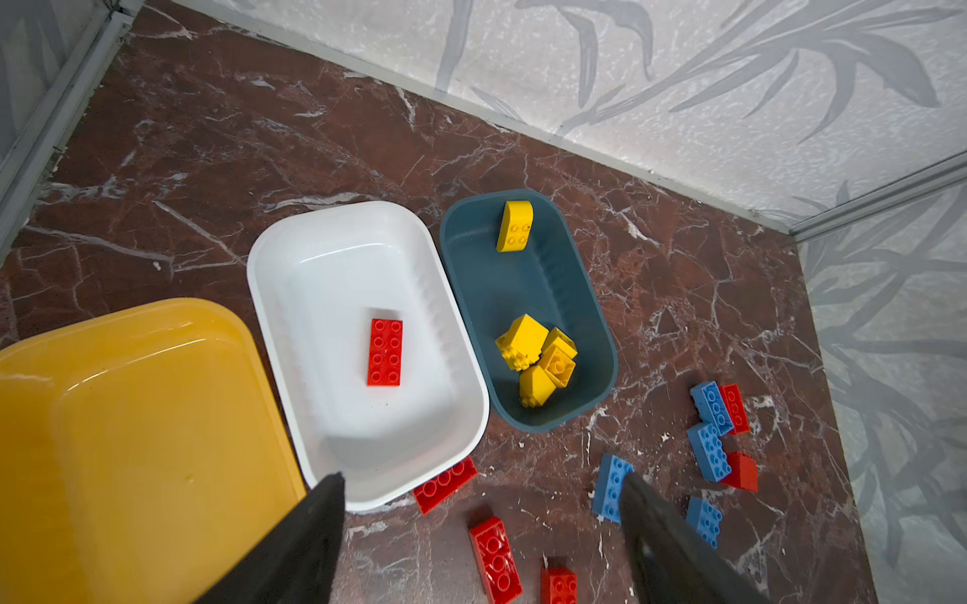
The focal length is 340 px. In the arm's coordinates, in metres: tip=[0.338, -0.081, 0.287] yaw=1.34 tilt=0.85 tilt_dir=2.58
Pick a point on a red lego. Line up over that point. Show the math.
Red lego: at (384, 372)
Where the gripper would land: (382, 445)
Offset right in the picture ≈ -0.006 m
Offset up in the picture ≈ 0.064 m
Picture right, in the arm's axes = (cos(yaw), sin(yaw)) = (cos(1.34), sin(1.34)) = (0.229, 0.973)
Picture up, in the arm's axes = (-sin(yaw), cos(yaw)) = (-0.973, 0.229)
Move = offset right · picture right + offset up · picture up = -0.006 · (0.229, 0.973) + 0.064 · (-0.973, 0.229) = (-0.064, 0.009) m
Goal = tip + move = (0.338, -0.081) + (-0.064, 0.009) = (0.274, -0.072) m
Length of the move = √((-0.064)² + 0.009²) = 0.065 m
Already lined up (within 0.02 m)? 0.065 ≥ 0.02, so no
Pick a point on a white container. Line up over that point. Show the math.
White container: at (344, 267)
Where the gripper would land: (382, 445)
Offset right in the picture ≈ -0.055 m
Offset up in the picture ≈ 0.170 m
Picture right, in the arm's axes = (cos(yaw), sin(yaw)) = (cos(1.34), sin(1.34)) = (0.229, 0.973)
Picture up, in the arm's axes = (-sin(yaw), cos(yaw)) = (-0.973, 0.229)
Move = offset right · picture right + offset up · picture up = -0.055 · (0.229, 0.973) + 0.170 · (-0.973, 0.229) = (-0.178, -0.015) m
Goal = tip + move = (0.338, -0.081) + (-0.178, -0.015) = (0.160, -0.096) m
Length of the move = √((-0.178)² + (-0.015)²) = 0.179 m
Already lined up (within 0.02 m)? 0.179 ≥ 0.02, so no
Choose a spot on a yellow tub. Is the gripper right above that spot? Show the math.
Yellow tub: at (149, 470)
Where the gripper would land: (382, 445)
Offset right in the picture ≈ -0.183 m
Offset up in the picture ≈ -0.013 m
Picture right, in the arm's axes = (cos(yaw), sin(yaw)) = (cos(1.34), sin(1.34)) = (0.229, 0.973)
Picture up, in the arm's axes = (-sin(yaw), cos(yaw)) = (-0.973, 0.229)
Move = offset right · picture right + offset up · picture up = -0.183 · (0.229, 0.973) + (-0.013) · (-0.973, 0.229) = (-0.029, -0.181) m
Goal = tip + move = (0.338, -0.081) + (-0.029, -0.181) = (0.309, -0.262) m
Length of the move = √((-0.029)² + (-0.181)²) = 0.183 m
Lined up (within 0.02 m)? 0.183 ≥ 0.02, so no
